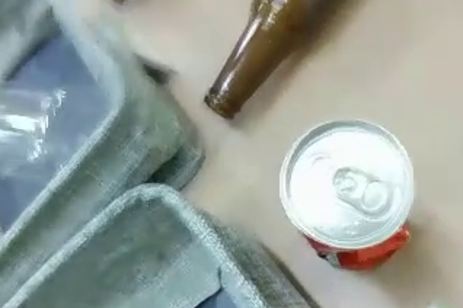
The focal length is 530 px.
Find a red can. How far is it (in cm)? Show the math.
Pixel: (347, 192)
Opposite edges: (280, 194), (414, 194)
Span in pixels = 414 - 280 = 134 px
Real span ~ 5.3 cm
Distance = focal length * real span / span in pixels = 530 * 5.3 / 134 = 21.0 cm
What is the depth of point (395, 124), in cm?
33.9
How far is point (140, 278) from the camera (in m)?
0.337
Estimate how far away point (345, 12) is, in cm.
38.6
